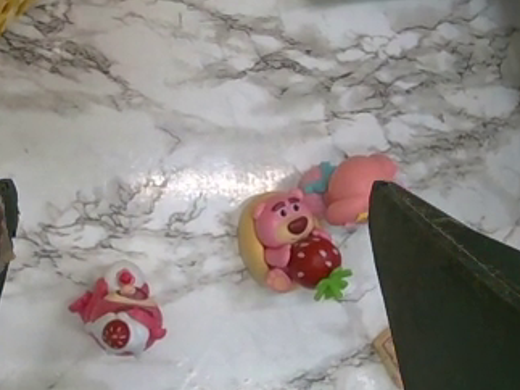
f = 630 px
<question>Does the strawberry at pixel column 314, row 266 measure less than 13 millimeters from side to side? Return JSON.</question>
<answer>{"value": false}</answer>
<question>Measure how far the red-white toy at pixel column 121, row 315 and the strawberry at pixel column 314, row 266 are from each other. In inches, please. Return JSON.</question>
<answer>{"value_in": 4.4}</answer>
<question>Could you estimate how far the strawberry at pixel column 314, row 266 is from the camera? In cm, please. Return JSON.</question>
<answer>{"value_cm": 35.5}</answer>
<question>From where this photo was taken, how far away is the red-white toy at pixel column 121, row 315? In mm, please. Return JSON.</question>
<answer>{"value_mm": 307}</answer>
